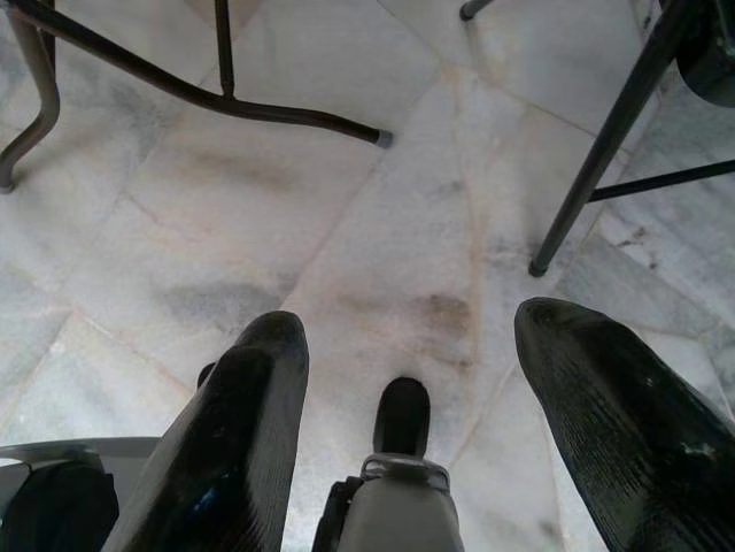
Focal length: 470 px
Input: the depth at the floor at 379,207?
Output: 668 millimeters
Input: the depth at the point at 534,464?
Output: 608 millimeters
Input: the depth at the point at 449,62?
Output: 696 millimeters
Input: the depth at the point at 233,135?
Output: 697 millimeters
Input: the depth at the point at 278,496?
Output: 72 millimeters
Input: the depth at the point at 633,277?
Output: 637 millimeters
